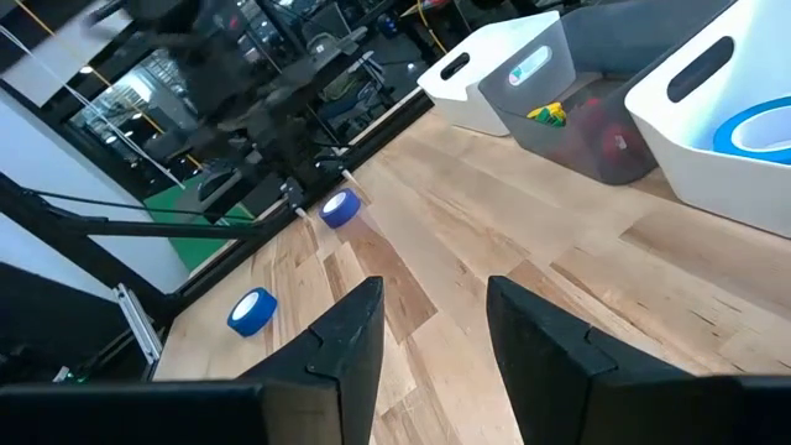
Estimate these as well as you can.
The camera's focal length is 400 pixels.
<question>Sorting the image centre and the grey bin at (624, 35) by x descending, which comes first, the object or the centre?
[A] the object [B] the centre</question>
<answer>[A]</answer>
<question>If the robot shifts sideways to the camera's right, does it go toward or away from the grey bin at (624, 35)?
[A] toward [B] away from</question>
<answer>[A]</answer>
